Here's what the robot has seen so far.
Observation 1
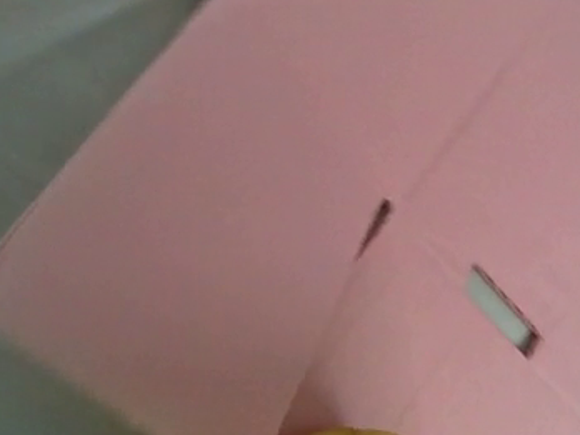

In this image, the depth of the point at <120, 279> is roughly 80 millimetres.
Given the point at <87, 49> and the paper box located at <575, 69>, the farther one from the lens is the paper box located at <575, 69>.
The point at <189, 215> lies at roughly 84 millimetres from the camera.
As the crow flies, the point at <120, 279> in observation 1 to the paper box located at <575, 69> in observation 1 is 85 millimetres.
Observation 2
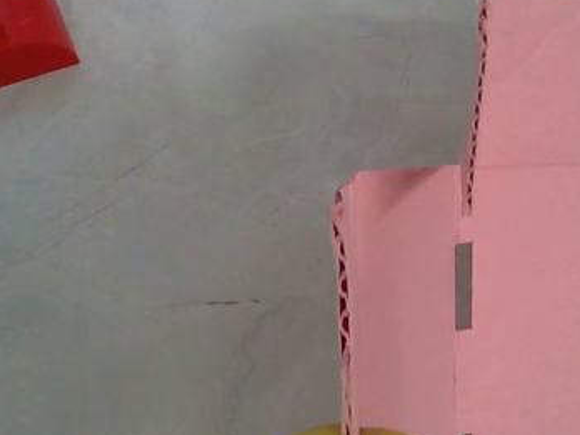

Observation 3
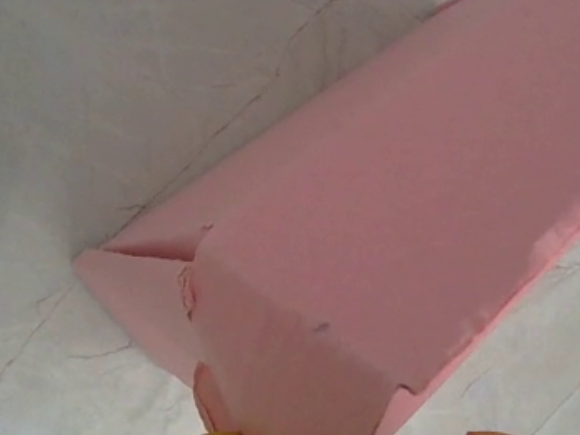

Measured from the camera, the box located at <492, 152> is 88 millimetres away.
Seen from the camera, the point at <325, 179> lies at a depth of 89 millimetres.
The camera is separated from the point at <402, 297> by 74 millimetres.
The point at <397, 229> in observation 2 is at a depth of 136 millimetres.
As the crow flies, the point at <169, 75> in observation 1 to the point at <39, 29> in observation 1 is 15 millimetres.
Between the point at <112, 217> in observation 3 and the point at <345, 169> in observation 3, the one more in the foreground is the point at <345, 169> in observation 3.
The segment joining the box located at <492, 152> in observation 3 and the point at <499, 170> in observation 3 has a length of 4 millimetres.
